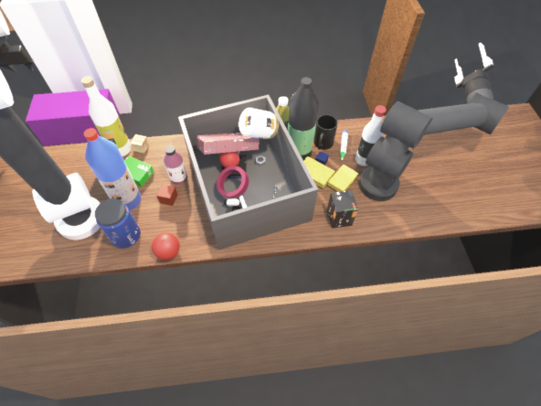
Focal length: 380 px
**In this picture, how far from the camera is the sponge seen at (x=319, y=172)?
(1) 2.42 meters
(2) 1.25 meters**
2

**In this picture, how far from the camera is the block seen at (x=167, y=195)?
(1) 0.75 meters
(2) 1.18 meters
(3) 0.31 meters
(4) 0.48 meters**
2

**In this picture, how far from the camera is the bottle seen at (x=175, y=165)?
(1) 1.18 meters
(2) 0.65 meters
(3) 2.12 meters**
1

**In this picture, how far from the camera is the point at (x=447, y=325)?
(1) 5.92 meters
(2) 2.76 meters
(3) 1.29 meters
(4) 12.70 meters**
3

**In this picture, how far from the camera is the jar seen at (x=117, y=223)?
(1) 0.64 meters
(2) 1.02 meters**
2

